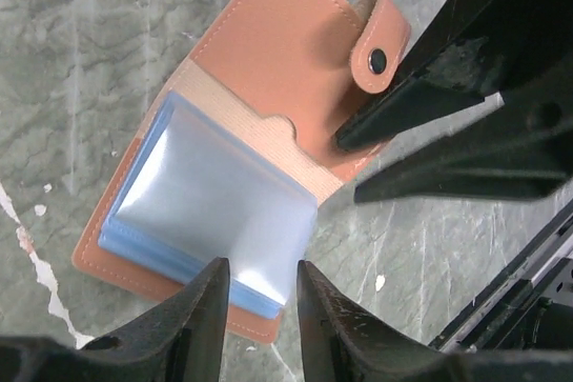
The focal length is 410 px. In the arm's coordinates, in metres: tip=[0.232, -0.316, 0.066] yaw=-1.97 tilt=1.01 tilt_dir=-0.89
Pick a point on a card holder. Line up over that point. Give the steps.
Card holder: pixel (278, 73)
Spot straight below the gripper: (215, 258)
Offset right in the picture ~ 0.019 m
Offset up in the picture ~ 0.079 m
Picture right, in the arm's axes = (cos(yaw), sin(yaw)) = (cos(-1.97), sin(-1.97)) = (-0.389, -0.921)
Picture up, in the arm's axes = (-sin(yaw), cos(yaw)) = (0.921, -0.389)
Move = offset right * picture right + offset up * picture up = 0.019 * (-0.389, -0.921) + 0.079 * (0.921, -0.389) = (0.065, -0.048) m
Goal = tip + move = (0.232, -0.316) + (0.065, -0.048) = (0.297, -0.364) m
Length of the move = sqrt(0.065**2 + (-0.048)**2) = 0.081 m
Lined up before moving (within 0.02 m)? 0.081 >= 0.02, so no
